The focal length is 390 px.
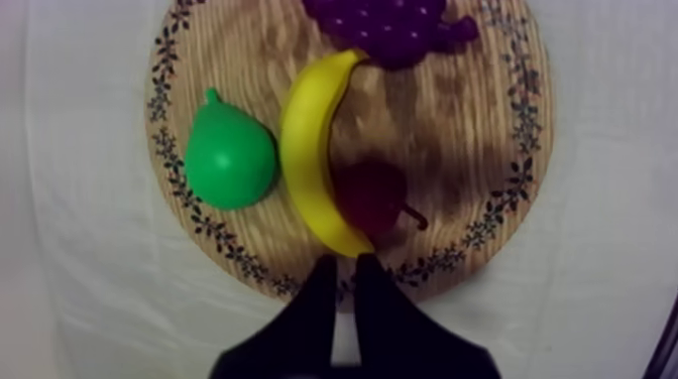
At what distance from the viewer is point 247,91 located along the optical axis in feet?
0.972

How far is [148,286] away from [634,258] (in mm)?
471

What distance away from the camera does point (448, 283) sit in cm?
29.2

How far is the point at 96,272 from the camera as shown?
15.07 inches

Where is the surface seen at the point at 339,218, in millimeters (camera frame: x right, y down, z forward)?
(1, 18, 272)

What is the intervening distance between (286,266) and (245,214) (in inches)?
2.15

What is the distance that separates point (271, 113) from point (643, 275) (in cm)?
35.3

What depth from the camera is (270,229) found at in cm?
31.6

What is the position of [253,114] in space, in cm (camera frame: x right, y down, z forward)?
(-6.7, -6.1, 29.9)

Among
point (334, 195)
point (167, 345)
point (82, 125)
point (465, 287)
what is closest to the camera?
point (334, 195)

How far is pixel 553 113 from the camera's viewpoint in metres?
0.246

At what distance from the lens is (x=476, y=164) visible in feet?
0.894

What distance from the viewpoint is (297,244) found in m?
0.314

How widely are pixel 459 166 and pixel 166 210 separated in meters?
0.258

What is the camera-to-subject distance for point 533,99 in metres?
0.248

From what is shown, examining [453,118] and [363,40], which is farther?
[453,118]

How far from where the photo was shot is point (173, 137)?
1.017 feet

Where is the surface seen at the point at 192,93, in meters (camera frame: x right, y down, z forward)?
(-0.122, -0.082, 0.301)

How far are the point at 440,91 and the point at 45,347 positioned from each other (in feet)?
1.947

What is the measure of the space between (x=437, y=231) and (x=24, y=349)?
541mm

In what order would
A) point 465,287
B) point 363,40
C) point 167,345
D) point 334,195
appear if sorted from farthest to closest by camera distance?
point 167,345 > point 465,287 > point 334,195 > point 363,40

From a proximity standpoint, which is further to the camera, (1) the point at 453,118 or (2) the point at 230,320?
(2) the point at 230,320
